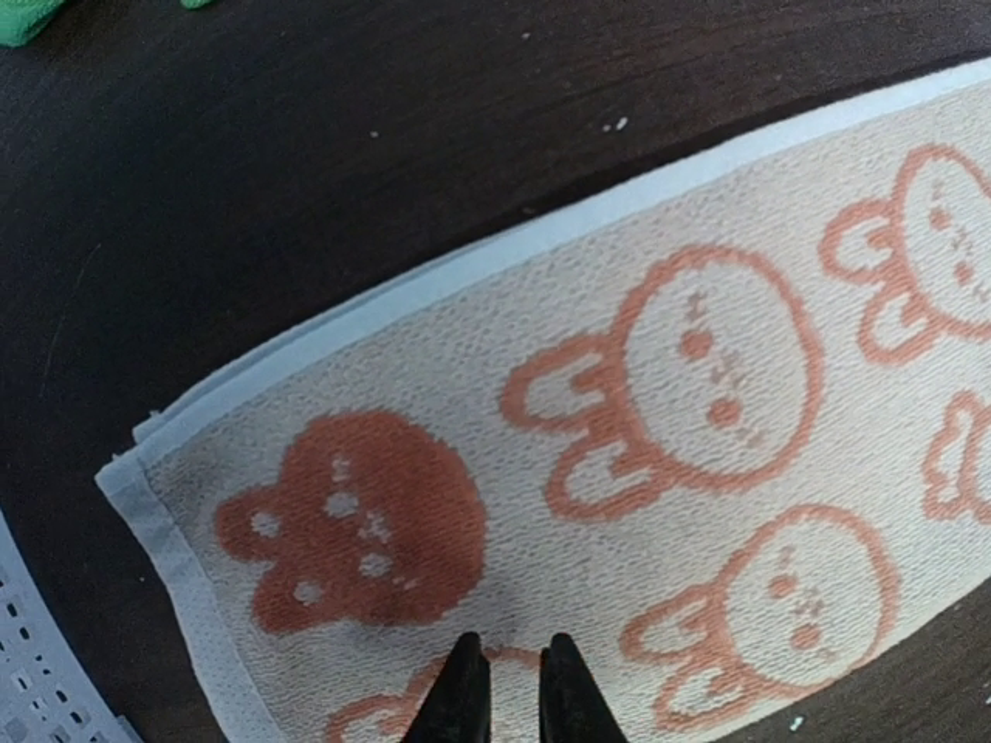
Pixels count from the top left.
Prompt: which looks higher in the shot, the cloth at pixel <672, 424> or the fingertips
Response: the cloth at pixel <672, 424>

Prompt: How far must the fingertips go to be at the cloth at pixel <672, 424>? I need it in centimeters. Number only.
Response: 5.6

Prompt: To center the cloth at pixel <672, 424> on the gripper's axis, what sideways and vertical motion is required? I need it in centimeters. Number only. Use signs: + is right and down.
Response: 3.1, -3.8

